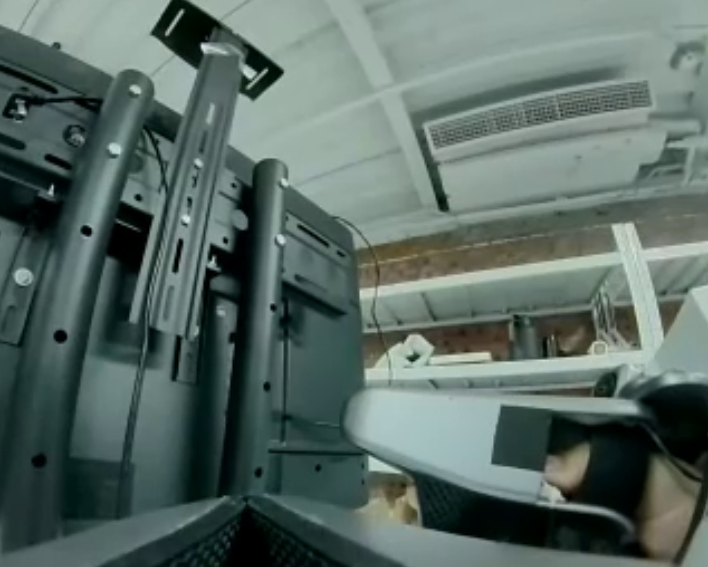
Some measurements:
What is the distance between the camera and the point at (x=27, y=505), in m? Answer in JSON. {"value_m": 0.121}
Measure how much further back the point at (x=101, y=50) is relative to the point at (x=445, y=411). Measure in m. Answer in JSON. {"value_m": 1.208}
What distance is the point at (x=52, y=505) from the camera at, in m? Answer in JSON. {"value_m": 0.136}
